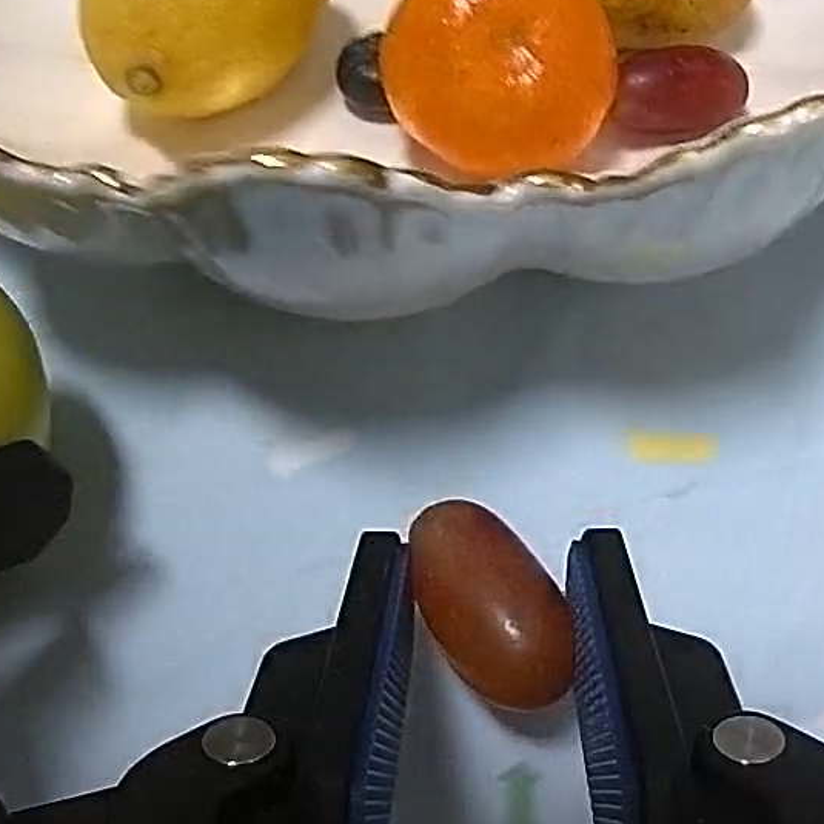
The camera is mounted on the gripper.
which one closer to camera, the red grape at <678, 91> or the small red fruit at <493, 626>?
small red fruit
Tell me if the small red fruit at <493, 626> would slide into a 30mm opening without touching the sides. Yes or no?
Yes
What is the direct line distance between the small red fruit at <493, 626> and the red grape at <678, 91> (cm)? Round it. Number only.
12
